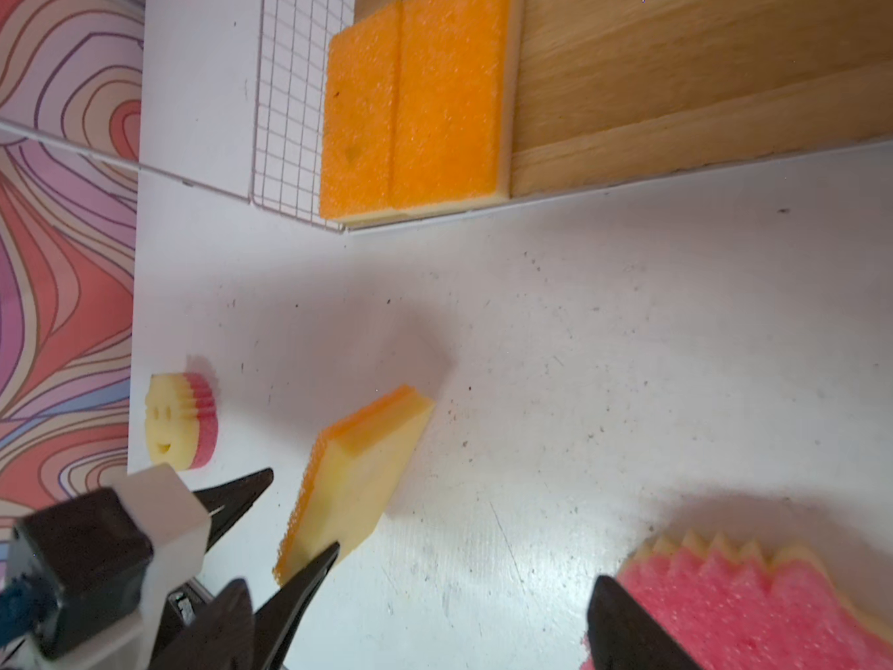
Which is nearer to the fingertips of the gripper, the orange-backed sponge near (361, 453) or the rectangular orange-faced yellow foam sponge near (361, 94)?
the orange-backed sponge
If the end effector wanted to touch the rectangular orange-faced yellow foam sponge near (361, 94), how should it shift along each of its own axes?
left by 1.1 inches, then up by 3.8 inches, then forward by 10.1 inches
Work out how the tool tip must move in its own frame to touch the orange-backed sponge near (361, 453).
left by 0.9 inches, then down by 1.9 inches, then forward by 4.2 inches
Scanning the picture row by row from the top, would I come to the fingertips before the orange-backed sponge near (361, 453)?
no
